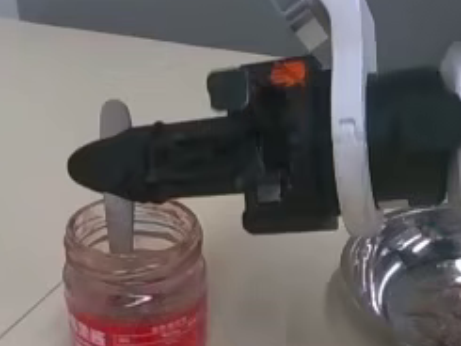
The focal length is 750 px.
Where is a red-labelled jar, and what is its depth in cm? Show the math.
Location: (138, 303)
Endpoints: (68, 310), (206, 310)
Apparent span = 206 - 68 = 138 px
Real span: about 5.4 cm
Distance from the camera = focal length * real span / apparent span = 750 * 5.4 / 138 = 29.3 cm
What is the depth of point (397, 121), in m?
0.235
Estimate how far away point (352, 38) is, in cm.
22.9
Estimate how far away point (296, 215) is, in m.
0.256
